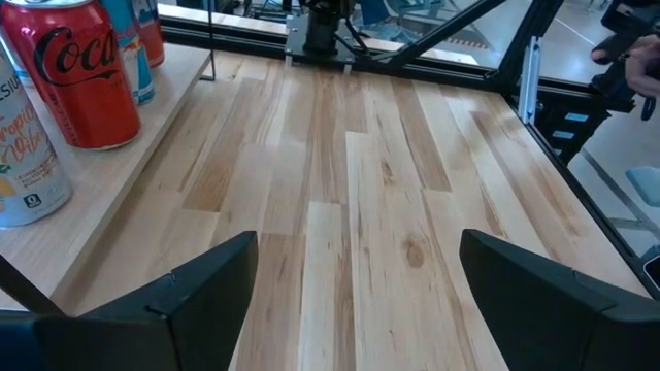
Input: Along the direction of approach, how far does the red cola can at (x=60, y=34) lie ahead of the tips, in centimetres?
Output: 15.6 centimetres from the fingertips.
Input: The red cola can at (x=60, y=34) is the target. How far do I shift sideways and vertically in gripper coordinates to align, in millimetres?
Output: Shift 200 millimetres to the left and 78 millimetres up.
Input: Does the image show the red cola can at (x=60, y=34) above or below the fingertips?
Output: The red cola can at (x=60, y=34) appears above the fingertips in the image.
